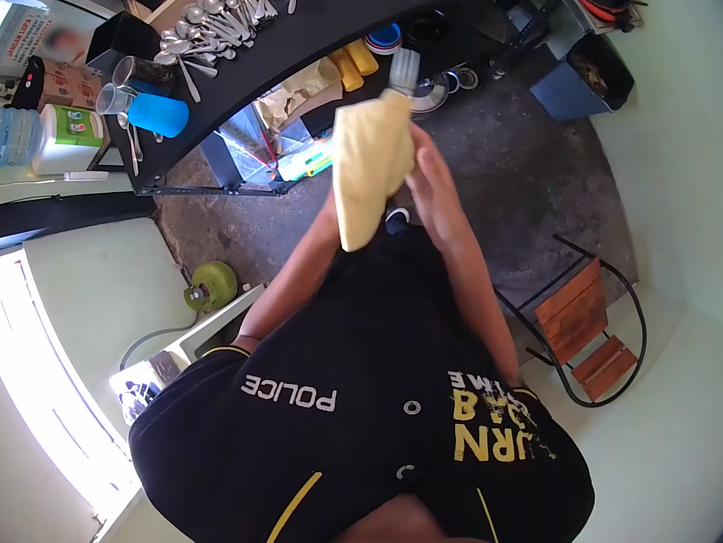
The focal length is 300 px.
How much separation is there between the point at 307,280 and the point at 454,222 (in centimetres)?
19.6

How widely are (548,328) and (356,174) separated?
4.038 feet

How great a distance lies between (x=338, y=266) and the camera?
470 millimetres

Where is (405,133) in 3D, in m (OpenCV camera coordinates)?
(0.047, -0.147, 0.294)

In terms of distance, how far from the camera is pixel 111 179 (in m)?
1.040

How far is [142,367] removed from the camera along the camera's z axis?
2.578 ft

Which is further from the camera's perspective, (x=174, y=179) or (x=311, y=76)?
(x=174, y=179)

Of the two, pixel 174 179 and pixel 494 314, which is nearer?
pixel 494 314

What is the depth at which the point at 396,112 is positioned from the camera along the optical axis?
0.273 m

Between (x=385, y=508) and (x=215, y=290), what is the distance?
1456mm

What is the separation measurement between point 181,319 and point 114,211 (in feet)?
2.533

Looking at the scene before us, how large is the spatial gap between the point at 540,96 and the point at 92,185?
2.520 metres

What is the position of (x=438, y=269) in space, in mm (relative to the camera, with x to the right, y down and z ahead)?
(122, -3, 459)

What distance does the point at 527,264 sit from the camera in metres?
1.472

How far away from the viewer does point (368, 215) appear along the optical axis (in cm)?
31.8

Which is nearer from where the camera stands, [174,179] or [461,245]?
[461,245]

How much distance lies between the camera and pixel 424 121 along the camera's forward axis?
1328mm

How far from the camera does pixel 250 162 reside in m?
0.866

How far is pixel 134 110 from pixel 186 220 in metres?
1.430

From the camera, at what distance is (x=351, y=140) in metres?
0.287

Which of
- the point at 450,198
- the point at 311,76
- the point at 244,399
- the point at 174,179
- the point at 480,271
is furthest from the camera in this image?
the point at 174,179

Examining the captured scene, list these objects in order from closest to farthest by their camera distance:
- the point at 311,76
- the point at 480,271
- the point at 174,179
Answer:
the point at 480,271, the point at 311,76, the point at 174,179

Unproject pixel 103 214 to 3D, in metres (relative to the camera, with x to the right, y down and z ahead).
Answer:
(-1.453, -0.309, 1.185)
